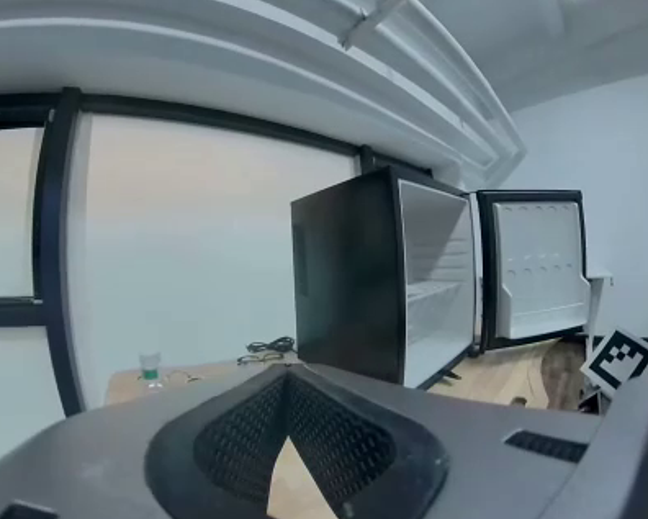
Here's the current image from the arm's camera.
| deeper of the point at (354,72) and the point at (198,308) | The point at (354,72). |
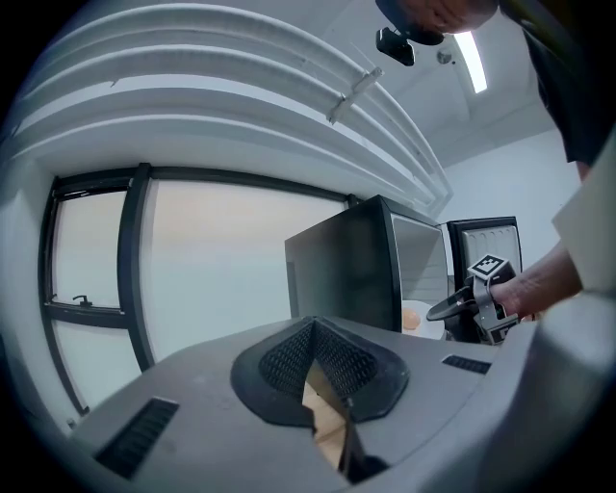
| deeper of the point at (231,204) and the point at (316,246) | The point at (231,204). |
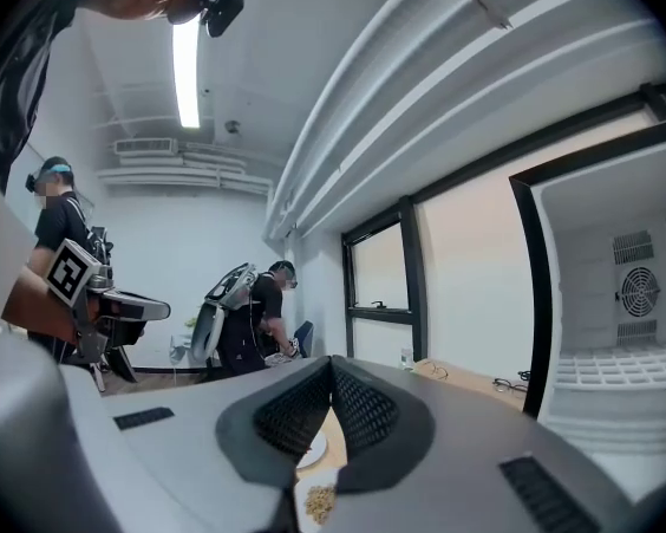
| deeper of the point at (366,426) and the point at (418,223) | The point at (418,223). |
